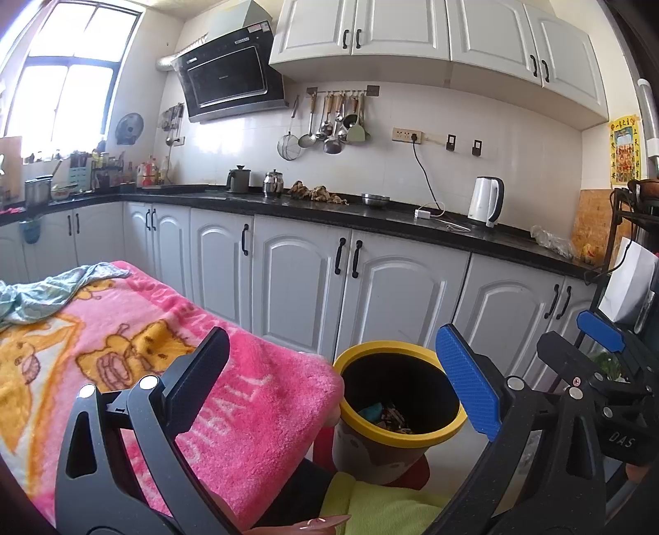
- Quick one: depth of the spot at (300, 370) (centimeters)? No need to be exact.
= 35
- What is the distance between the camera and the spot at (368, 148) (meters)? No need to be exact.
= 1.26
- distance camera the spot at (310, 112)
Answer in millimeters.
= 1302
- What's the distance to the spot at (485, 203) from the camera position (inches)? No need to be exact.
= 37
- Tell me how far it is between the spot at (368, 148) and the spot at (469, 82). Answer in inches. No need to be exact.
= 27
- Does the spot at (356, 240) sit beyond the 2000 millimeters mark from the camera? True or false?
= False
